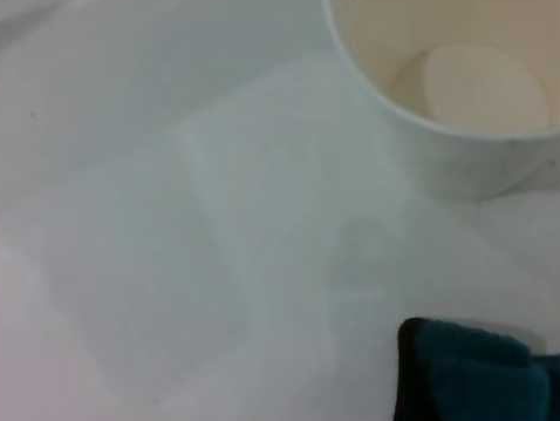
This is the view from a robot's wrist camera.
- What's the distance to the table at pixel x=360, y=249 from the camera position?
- 8.9in
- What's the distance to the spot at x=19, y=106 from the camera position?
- 10.1in
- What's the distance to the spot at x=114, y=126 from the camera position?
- 9.8in
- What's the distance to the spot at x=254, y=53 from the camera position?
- 9.8in
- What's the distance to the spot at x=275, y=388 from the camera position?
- 8.6in
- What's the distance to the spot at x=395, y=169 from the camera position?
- 9.0in
